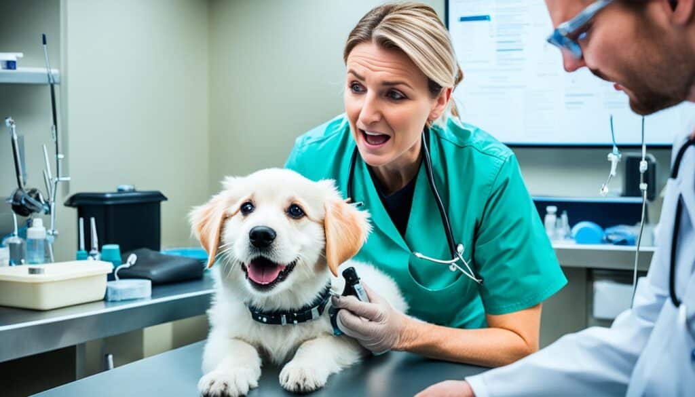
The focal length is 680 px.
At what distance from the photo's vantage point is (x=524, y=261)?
1507mm

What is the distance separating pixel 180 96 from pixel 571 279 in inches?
79.5

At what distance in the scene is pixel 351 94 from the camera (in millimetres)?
1539

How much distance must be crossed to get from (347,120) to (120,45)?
159 centimetres

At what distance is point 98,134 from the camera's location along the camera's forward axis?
9.25 ft

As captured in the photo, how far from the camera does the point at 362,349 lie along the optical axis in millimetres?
1314

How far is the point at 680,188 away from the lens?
915 mm

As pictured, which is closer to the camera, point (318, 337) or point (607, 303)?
point (318, 337)

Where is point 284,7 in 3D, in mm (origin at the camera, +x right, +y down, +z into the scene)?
(-312, -947, 3377)

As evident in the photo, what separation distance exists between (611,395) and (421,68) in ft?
2.56

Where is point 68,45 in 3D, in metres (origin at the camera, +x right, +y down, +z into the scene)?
(-1.10, -0.60, 2.67)

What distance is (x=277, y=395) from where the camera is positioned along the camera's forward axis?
3.61 ft

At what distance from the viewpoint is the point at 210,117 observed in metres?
3.60

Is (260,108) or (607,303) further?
(260,108)

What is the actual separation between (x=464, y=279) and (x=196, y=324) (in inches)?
78.6

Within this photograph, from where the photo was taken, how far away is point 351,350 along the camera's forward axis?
128 cm

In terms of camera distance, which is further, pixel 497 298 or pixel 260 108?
pixel 260 108

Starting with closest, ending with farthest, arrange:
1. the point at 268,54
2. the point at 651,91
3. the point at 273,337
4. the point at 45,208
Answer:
1. the point at 651,91
2. the point at 273,337
3. the point at 45,208
4. the point at 268,54

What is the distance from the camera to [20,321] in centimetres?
165

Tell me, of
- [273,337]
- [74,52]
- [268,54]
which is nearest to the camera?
[273,337]

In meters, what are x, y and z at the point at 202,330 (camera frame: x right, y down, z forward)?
(-0.70, 0.63, 3.26)

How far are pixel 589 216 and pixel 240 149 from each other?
174 centimetres

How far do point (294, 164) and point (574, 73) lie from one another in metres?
1.63
